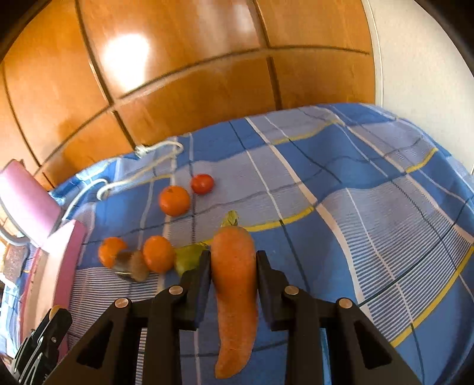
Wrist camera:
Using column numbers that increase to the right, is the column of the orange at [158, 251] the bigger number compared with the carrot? no
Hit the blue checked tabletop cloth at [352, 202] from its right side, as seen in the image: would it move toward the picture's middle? yes
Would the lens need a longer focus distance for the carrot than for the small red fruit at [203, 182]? no
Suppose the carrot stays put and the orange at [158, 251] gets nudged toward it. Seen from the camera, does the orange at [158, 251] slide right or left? right
